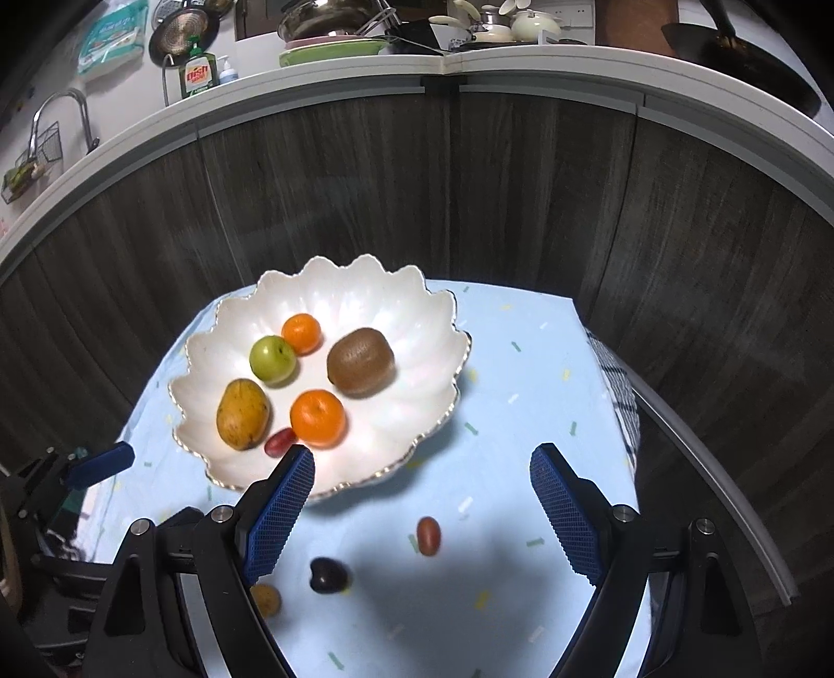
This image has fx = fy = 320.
Question: For the red oval fruit at (276, 446) to end up horizontally centred in the image, which way sideways does it need to move?
A. left
B. right
Answer: B

Question: hey, quick one: if someone slid the scalloped bowl at (357, 295) over to the red oval fruit at (276, 446), would it be getting closer to the camera or farther from it?
A. farther
B. closer
Answer: B

Question: The red oval fruit at (276, 446) is the goal: which vertical direction on screen gets the scalloped bowl at (357, 295) there?
A. down
B. up
Answer: A

Question: Relative to the brown kiwi at (360, 361), how far left/right, up/down and forward/back is the red oval fruit at (276, 446), using the camera's directions?
A. right 2.8in, up 2.8in and back 1.0in
B. right 2.8in, down 2.8in and back 1.0in
C. left 2.8in, up 2.8in and back 1.0in
D. left 2.8in, down 2.8in and back 1.0in
Answer: D

